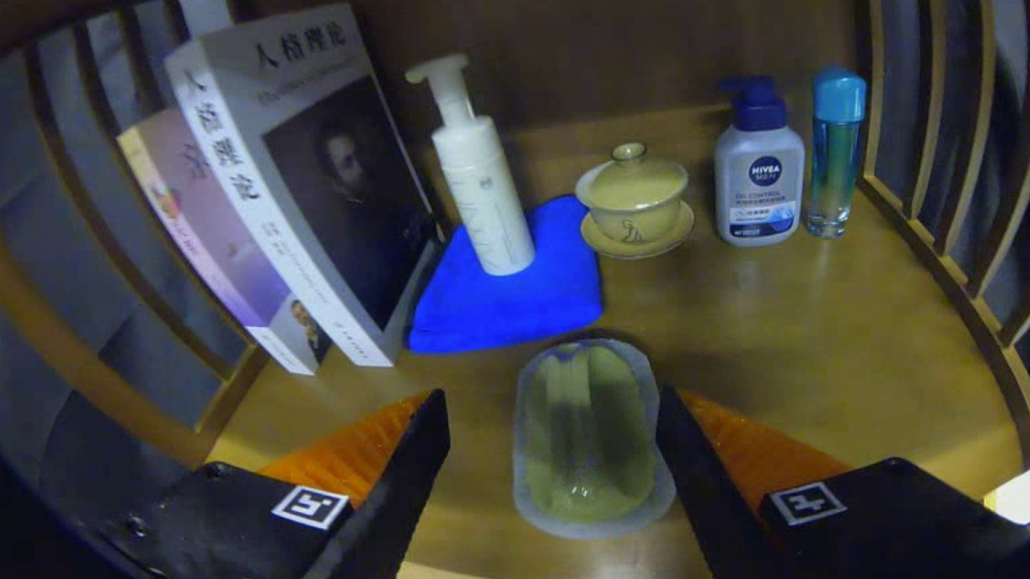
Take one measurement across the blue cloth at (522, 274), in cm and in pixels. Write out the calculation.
Physical size ≈ 13.2 cm
Opposite edges: (420, 299), (595, 257)
Size in the image = sqrt((595 - 420)^2 + (299 - 257)^2) = 180 px
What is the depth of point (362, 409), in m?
0.25
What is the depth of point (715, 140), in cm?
35.8
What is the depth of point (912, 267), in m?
0.25
